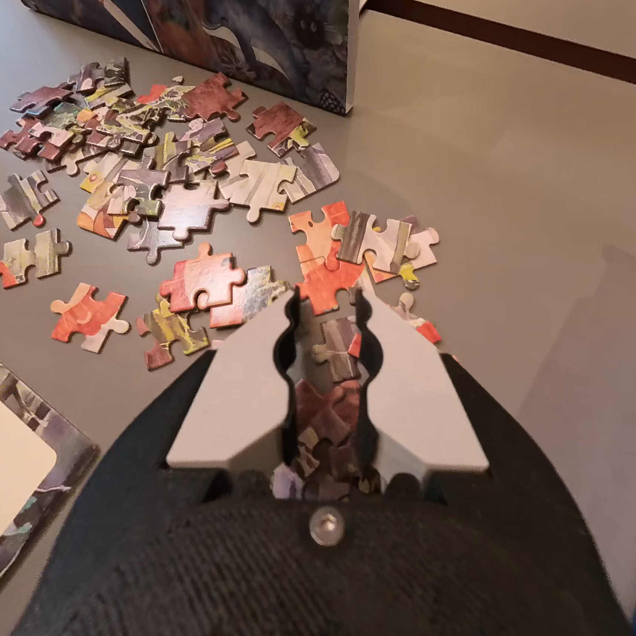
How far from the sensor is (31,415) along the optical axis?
0.525 feet

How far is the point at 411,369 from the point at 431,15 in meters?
0.265

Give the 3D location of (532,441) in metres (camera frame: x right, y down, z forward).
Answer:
(0.048, 0.028, 0.066)

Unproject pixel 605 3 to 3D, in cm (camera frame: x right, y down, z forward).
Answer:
(19.3, -21.0, 19.3)

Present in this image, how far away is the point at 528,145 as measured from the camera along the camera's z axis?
0.170 metres

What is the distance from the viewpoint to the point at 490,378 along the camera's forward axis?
0.138 metres

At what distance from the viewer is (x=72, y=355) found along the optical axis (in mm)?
168

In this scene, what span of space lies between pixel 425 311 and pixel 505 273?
4.7 cm

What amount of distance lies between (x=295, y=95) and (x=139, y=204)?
122 mm

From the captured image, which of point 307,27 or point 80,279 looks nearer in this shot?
point 307,27

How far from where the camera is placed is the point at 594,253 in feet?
0.486

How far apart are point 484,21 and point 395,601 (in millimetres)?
309

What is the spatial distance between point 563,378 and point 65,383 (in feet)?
0.812

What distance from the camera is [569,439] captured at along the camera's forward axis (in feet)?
0.416

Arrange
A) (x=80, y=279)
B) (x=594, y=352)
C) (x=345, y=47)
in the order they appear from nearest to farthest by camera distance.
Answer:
1. (x=594, y=352)
2. (x=345, y=47)
3. (x=80, y=279)

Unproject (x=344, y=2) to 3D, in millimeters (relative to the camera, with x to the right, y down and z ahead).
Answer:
(13, -150, 143)

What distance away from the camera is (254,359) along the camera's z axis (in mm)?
91

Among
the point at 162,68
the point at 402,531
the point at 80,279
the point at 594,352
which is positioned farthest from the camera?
the point at 162,68

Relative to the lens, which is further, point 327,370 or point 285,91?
point 285,91

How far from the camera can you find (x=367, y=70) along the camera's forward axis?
0.202 metres

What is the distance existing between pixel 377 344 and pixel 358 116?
0.548 ft

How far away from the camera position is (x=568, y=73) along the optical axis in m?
0.181

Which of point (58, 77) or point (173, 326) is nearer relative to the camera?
point (173, 326)
